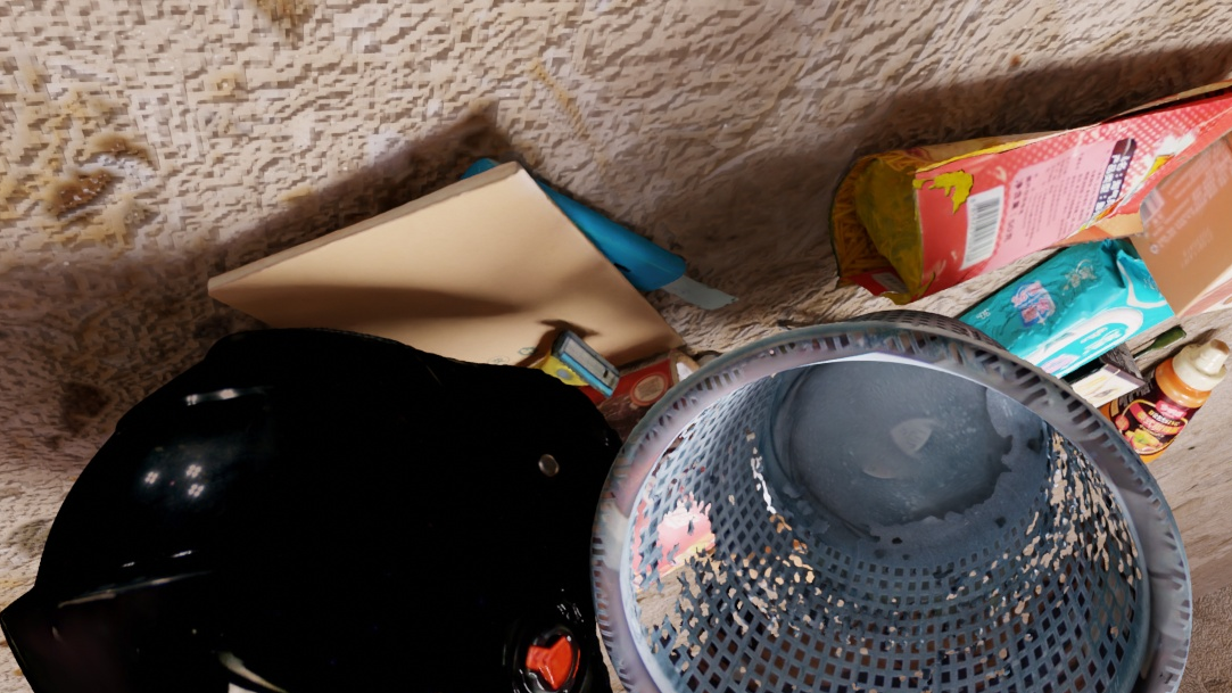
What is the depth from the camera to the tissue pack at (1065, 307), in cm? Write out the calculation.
Edges: (978, 329), (1132, 244)
Real span parallel to the image plane ~ 11.7 cm
Apparent span = sqrt((1132 - 978)**2 + (329 - 244)**2) = 176 px
Focal length ~ 1040 px
Depth = focal length * real span / apparent span = 1040 * 11.7 / 176 = 69.1 cm
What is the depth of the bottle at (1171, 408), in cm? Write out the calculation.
Edges: (1118, 430), (1228, 348)
Real span parallel to the image plane ~ 12.2 cm
Apparent span = sqrt((1228 - 1118)**2 + (430 - 348)**2) = 137 px
Depth = focal length * real span / apparent span = 1040 * 12.2 / 137 = 92.6 cm
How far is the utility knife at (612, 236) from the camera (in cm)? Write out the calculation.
Edges: (468, 167), (720, 306)
Real span parallel to the image plane ~ 13.9 cm
Apparent span = sqrt((720 - 468)**2 + (306 - 167)**2) = 288 px
Depth = focal length * real span / apparent span = 1040 * 13.9 / 288 = 50.2 cm
